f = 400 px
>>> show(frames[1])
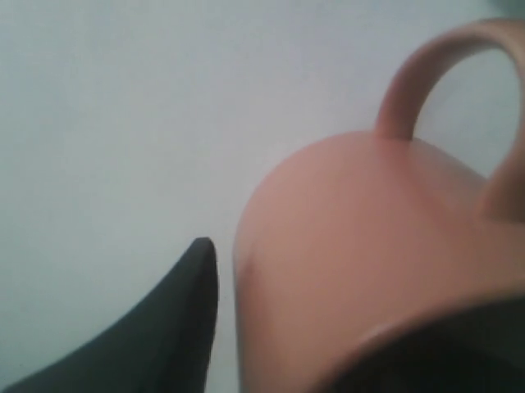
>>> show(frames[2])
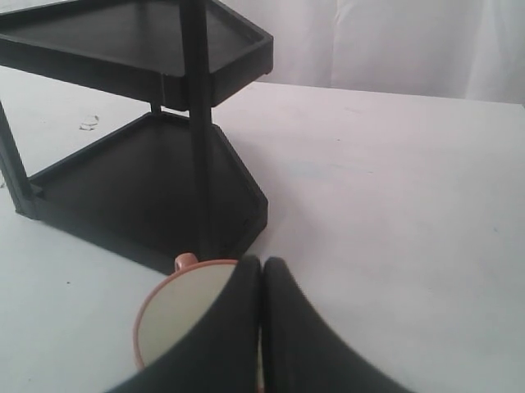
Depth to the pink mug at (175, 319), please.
21.8 centimetres
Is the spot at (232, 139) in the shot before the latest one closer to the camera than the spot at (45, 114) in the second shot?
Yes
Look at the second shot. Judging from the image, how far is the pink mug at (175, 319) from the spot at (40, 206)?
23.3 centimetres
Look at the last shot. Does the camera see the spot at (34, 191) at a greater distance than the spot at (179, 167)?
No
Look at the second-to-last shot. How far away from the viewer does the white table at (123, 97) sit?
13.0 centimetres
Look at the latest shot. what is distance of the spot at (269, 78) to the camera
79.9 centimetres
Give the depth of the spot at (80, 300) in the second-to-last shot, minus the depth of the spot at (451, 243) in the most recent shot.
-22.4 centimetres
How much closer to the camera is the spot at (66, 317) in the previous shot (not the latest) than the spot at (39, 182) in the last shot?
26.2 centimetres
